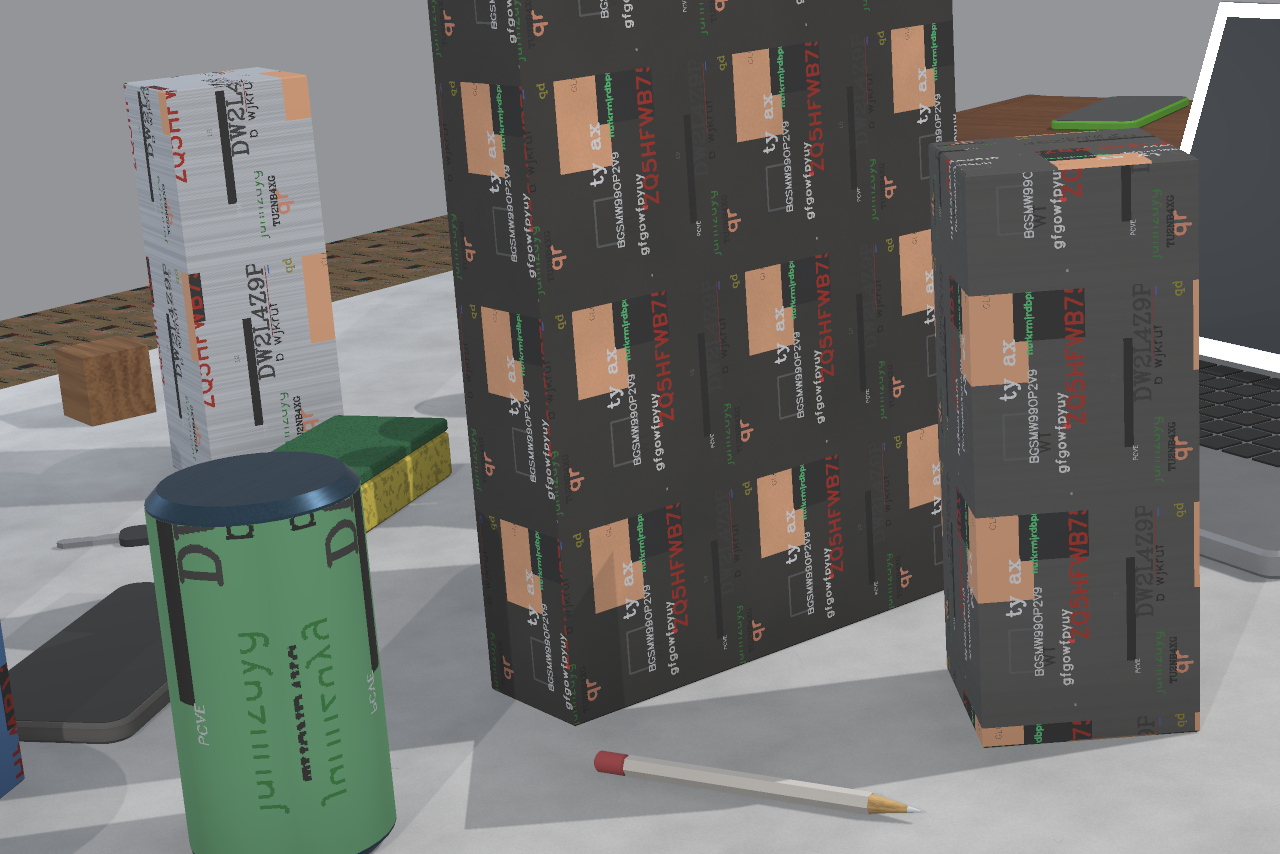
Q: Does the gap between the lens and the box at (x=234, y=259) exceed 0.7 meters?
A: yep
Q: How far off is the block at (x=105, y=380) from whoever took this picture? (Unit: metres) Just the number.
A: 1.252
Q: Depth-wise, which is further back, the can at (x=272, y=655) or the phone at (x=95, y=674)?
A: phone
